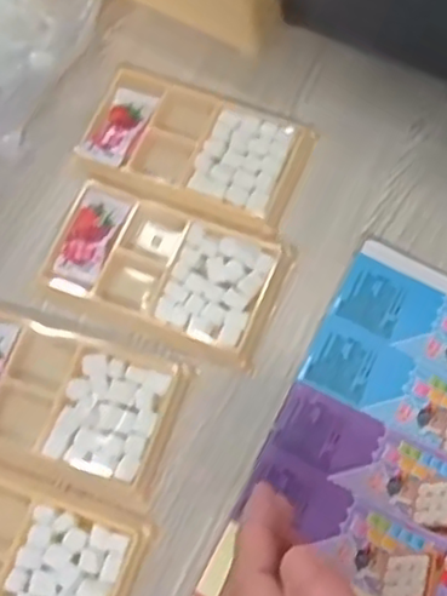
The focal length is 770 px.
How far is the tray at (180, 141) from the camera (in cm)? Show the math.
Opposite edges: (91, 118), (296, 185)
True size ≈ 13.1 cm
Size in pixels = √((296 − 91)² + (185 − 118)²) = 216 px
Distance = focal length × true size ÷ size in pixels = 770 × 13.1 ÷ 216 = 46.7 cm
